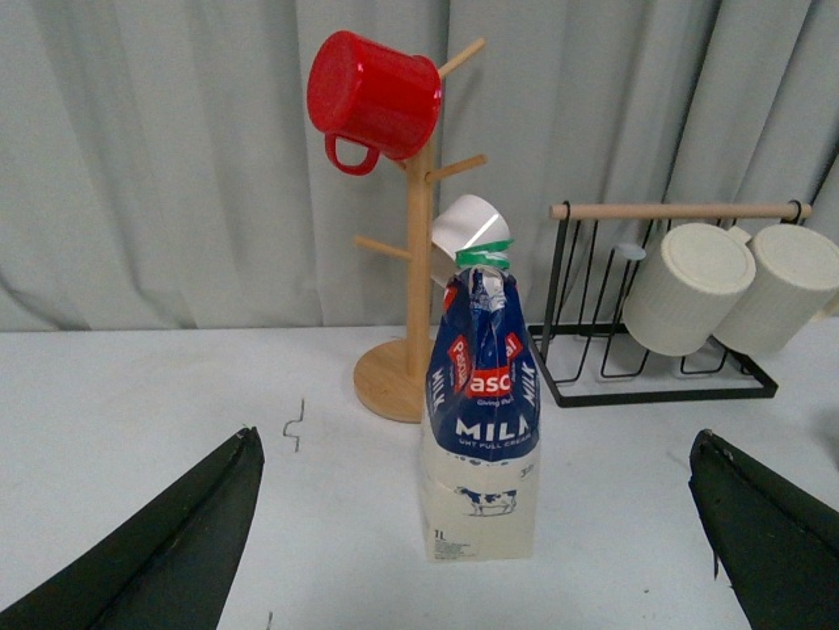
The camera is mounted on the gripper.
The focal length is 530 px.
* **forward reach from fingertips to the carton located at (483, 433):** 13 cm
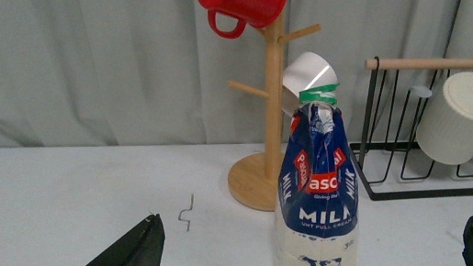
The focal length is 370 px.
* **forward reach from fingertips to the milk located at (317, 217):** 13 cm
